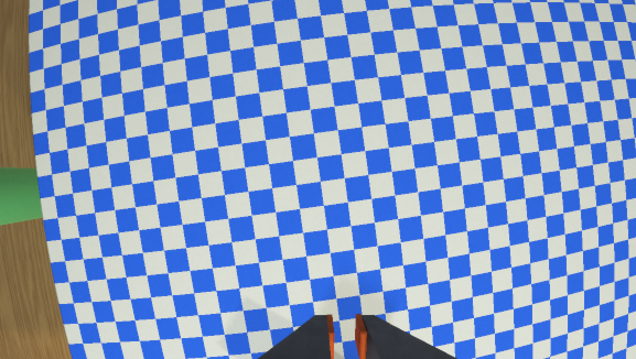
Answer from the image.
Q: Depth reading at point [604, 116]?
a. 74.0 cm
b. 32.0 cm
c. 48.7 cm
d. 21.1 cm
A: b.
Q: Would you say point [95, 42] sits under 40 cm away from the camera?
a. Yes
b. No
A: a.
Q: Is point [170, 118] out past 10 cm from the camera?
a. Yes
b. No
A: a.
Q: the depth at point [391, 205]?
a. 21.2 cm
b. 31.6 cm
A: b.
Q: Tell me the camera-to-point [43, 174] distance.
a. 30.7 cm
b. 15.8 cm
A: a.
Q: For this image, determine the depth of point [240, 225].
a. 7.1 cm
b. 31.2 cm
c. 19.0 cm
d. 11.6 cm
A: b.
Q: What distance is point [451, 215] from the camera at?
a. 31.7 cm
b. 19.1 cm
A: a.
